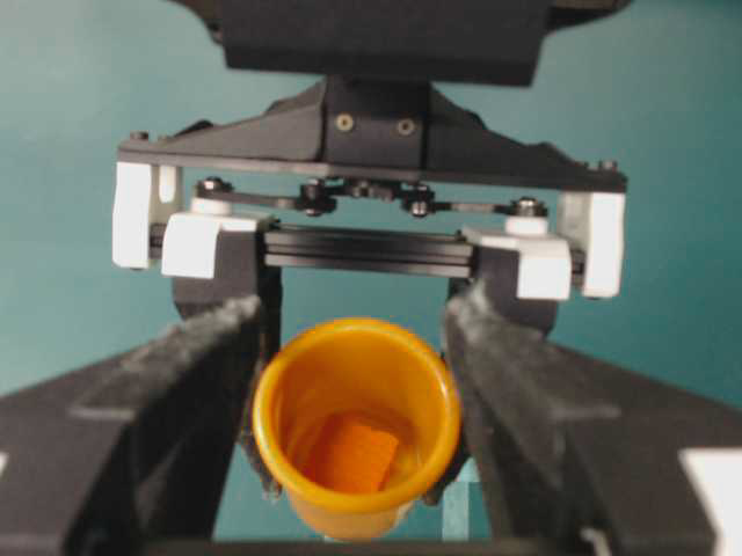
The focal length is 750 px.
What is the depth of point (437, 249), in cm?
16.5
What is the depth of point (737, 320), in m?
0.406
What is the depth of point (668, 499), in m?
0.078
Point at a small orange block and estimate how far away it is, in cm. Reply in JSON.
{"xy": [351, 456], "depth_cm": 17.0}
